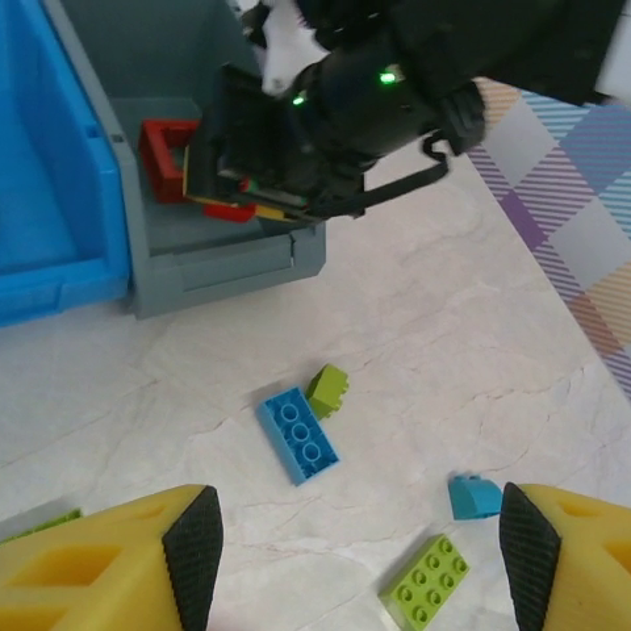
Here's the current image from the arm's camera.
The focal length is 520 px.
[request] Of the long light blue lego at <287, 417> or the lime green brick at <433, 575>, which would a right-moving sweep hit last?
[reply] the lime green brick
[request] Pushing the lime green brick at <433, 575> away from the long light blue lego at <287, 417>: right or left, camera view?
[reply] right
